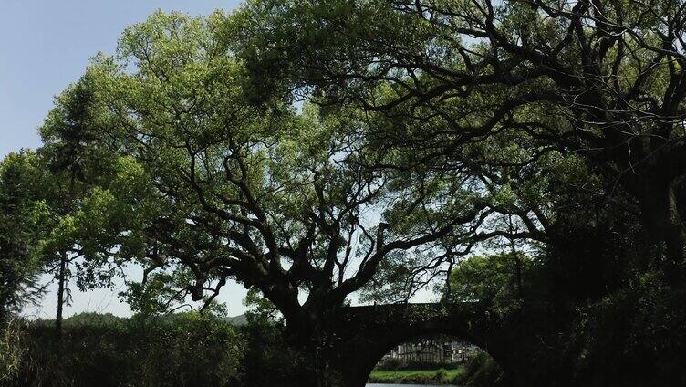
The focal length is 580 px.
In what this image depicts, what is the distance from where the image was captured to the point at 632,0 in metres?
6.77

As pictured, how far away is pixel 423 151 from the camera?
16.3 metres

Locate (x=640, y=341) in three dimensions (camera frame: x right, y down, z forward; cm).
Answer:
(626, 312, 1216)

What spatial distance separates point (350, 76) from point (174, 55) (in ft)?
34.5

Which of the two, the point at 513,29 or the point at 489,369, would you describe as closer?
the point at 513,29

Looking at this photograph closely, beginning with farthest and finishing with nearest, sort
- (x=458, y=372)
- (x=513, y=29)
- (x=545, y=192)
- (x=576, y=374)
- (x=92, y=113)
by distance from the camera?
(x=458, y=372) → (x=92, y=113) → (x=545, y=192) → (x=576, y=374) → (x=513, y=29)

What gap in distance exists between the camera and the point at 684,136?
332 inches

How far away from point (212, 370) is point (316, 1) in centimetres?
1146

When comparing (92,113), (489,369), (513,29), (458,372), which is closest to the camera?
(513,29)

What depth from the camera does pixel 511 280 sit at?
2317 centimetres

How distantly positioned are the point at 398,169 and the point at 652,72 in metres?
6.96

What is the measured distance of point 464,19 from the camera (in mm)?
13031

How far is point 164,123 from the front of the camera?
1773 cm

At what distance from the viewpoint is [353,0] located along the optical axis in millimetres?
12008

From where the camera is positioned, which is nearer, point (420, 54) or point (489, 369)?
point (420, 54)

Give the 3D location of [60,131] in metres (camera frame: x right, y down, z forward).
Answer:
(-11.72, -2.56, 24.02)

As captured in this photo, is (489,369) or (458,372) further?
(458,372)

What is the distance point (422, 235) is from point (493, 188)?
3.76 metres

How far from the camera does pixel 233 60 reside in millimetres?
17234

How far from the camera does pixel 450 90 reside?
14.5m

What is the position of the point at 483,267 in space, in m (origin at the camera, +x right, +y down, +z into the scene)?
(6.18, 3.26, 25.36)

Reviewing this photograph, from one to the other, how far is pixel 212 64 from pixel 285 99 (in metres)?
7.24

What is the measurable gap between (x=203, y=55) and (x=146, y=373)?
11546 mm
